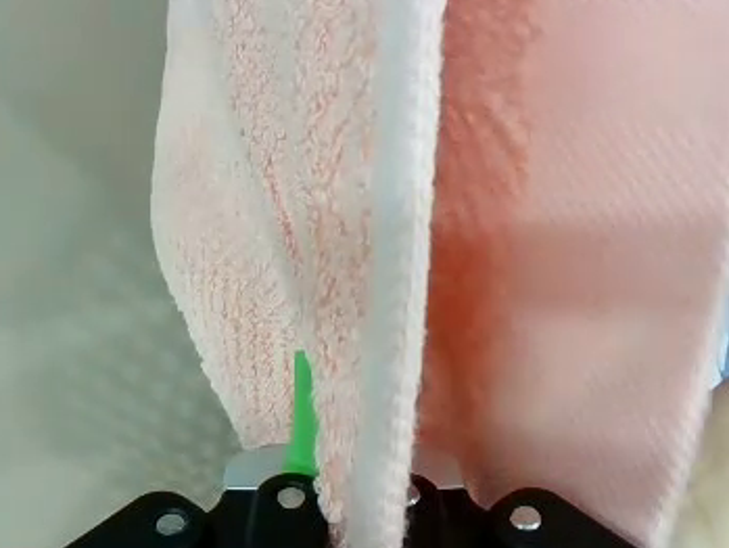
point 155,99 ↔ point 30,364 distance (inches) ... 7.9
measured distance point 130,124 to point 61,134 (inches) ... 1.8
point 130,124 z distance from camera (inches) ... 18.5
